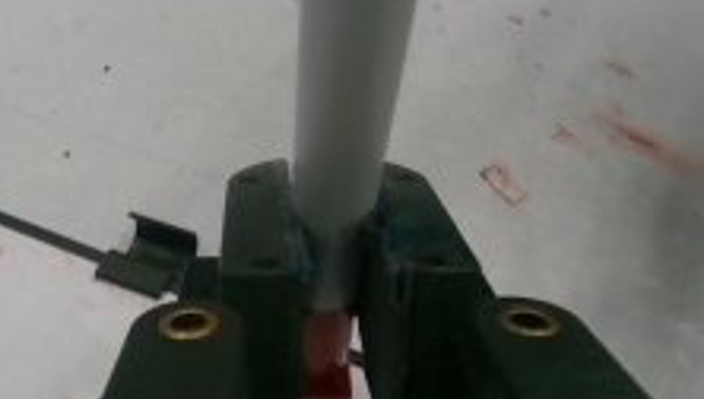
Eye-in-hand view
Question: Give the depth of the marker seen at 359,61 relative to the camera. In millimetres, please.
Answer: 81 mm or so.

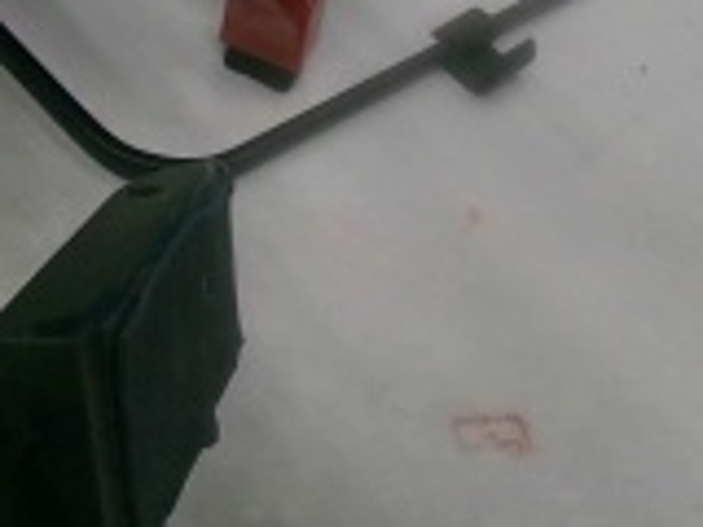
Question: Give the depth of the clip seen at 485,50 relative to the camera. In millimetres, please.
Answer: 212 mm or so.

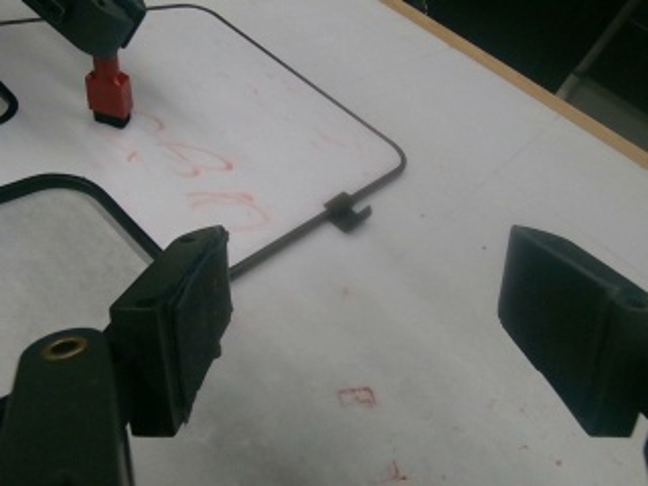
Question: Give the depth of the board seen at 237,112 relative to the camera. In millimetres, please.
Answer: 248 mm or so.

